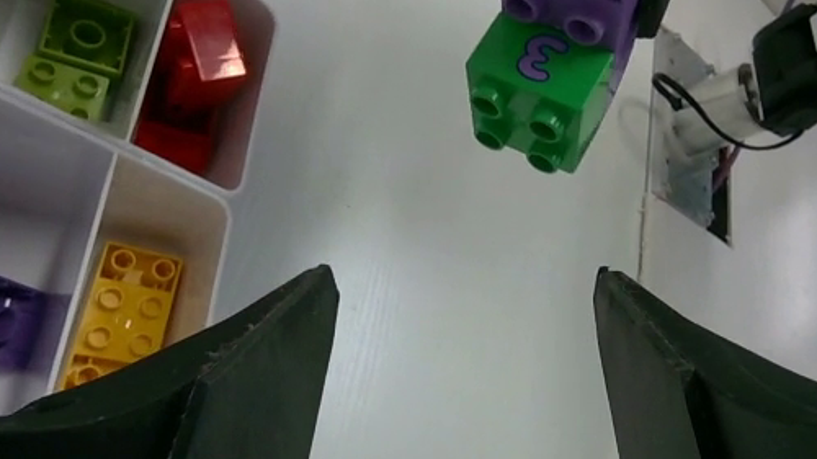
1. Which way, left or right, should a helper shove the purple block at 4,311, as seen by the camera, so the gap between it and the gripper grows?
left
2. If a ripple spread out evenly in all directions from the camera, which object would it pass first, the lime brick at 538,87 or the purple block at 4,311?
the lime brick
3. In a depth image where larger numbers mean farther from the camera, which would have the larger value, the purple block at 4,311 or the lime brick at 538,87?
the purple block
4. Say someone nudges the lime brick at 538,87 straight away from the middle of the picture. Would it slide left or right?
right
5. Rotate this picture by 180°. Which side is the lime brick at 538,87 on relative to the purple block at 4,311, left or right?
left
